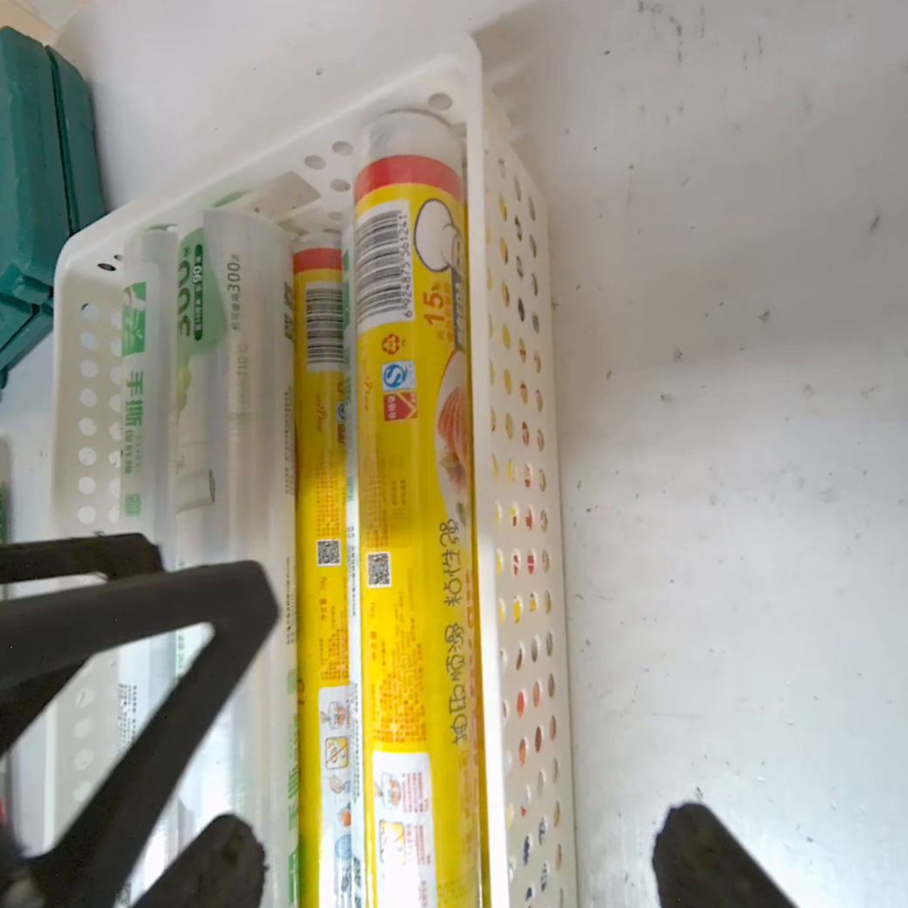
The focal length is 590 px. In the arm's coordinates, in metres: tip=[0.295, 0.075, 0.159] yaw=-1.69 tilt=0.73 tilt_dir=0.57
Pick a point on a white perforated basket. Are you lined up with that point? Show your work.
White perforated basket: at (302, 162)
Going straight down, the gripper lands at: (639, 689)
Gap right in the picture ≈ -0.116 m
Gap up in the picture ≈ 0.198 m
Picture right, in the arm's axes = (cos(yaw), sin(yaw)) = (cos(-1.69), sin(-1.69)) = (-0.119, -0.993)
Picture up, in the arm's axes = (-sin(yaw), cos(yaw)) = (0.993, -0.119)
Move = gap right × picture right + gap up × picture up = -0.116 × (-0.119, -0.993) + 0.198 × (0.993, -0.119) = (0.210, 0.092) m
Target = tip + move = (0.295, 0.075) + (0.210, 0.092) = (0.505, 0.167) m
Distance to move = √(0.210² + 0.092²) = 0.229 m
Lined up (within 0.02 m)? 0.229 ≥ 0.02, so no
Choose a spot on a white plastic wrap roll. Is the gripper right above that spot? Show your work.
White plastic wrap roll: at (232, 475)
Going straight down, the gripper lands at: (639, 689)
Gap right in the picture ≈ -0.146 m
Gap up in the picture ≈ 0.078 m
Picture right, in the arm's axes = (cos(yaw), sin(yaw)) = (cos(-1.69), sin(-1.69)) = (-0.119, -0.993)
Picture up, in the arm's axes = (-sin(yaw), cos(yaw)) = (0.993, -0.119)
Move = gap right × picture right + gap up × picture up = -0.146 × (-0.119, -0.993) + 0.078 × (0.993, -0.119) = (0.095, 0.136) m
Target = tip + move = (0.295, 0.075) + (0.095, 0.136) = (0.390, 0.211) m
Distance to move = √(0.095² + 0.136²) = 0.166 m
Lined up (within 0.02 m)? 0.166 ≥ 0.02, so no
